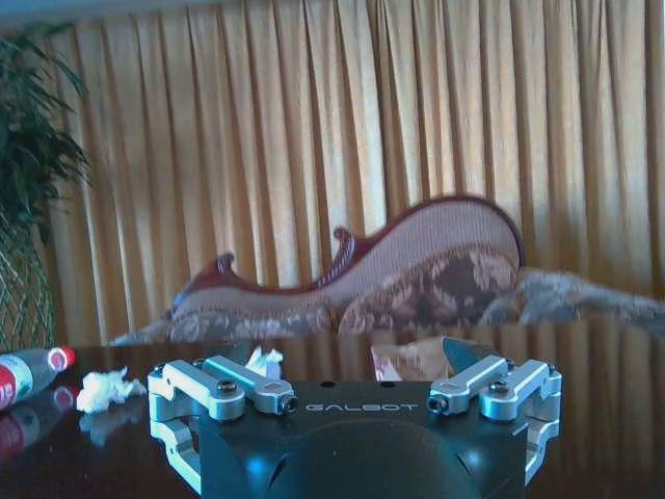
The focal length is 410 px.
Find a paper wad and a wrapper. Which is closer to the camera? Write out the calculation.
Paper wad: at (107, 388), depth ≈ 48.9 cm
Wrapper: at (410, 360), depth ≈ 42.7 cm
Comparison: 42.7 < 48.9
Closer: wrapper
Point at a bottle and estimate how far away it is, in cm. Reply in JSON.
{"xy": [30, 375], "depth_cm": 52.7}
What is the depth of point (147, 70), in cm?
246.5
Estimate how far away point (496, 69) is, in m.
2.31
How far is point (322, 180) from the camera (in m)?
2.42
